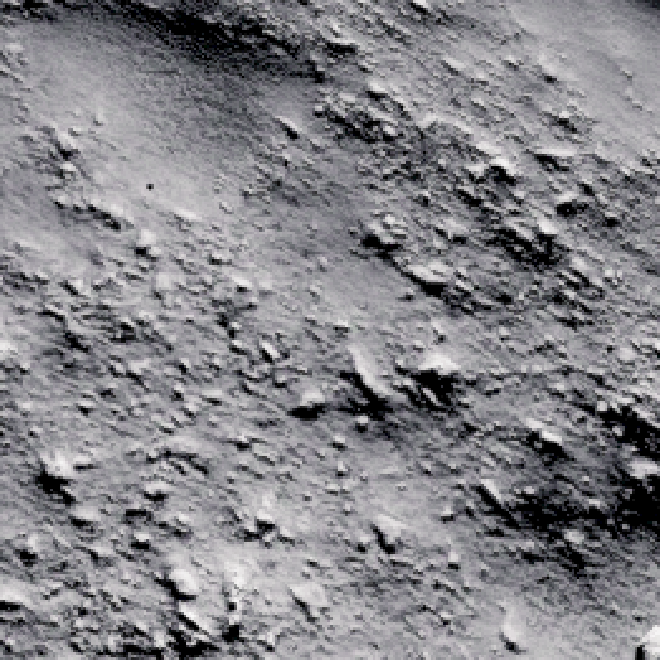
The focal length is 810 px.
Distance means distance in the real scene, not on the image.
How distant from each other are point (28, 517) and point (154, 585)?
33cm

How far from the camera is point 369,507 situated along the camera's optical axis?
7.04 feet

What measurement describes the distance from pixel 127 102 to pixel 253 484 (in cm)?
133

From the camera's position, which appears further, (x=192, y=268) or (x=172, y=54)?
(x=172, y=54)

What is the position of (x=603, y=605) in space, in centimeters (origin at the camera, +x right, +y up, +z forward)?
(72, -75, 230)

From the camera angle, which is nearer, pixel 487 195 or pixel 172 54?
pixel 172 54

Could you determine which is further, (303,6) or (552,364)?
(303,6)

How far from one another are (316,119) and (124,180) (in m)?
0.82

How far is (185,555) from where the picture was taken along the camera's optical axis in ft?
6.06

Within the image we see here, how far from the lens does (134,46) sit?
2.71 meters

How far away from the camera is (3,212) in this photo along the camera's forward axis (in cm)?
213

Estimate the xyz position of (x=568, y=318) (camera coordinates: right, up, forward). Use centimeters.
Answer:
(77, 3, 291)

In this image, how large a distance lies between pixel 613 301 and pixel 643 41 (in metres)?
1.79

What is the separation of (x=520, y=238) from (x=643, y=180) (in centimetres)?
84

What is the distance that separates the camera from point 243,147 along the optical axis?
2.67 m

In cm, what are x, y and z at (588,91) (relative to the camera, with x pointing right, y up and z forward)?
(107, 101, 377)

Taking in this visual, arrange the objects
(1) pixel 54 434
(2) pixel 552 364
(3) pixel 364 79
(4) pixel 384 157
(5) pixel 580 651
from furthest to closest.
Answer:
1. (3) pixel 364 79
2. (4) pixel 384 157
3. (2) pixel 552 364
4. (5) pixel 580 651
5. (1) pixel 54 434

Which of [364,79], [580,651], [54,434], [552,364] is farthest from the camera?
[364,79]

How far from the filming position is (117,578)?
1.75m

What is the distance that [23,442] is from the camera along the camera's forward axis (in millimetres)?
1816

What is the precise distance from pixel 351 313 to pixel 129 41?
1212 mm

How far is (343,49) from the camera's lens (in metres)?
3.20

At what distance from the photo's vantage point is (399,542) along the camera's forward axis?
6.98 feet
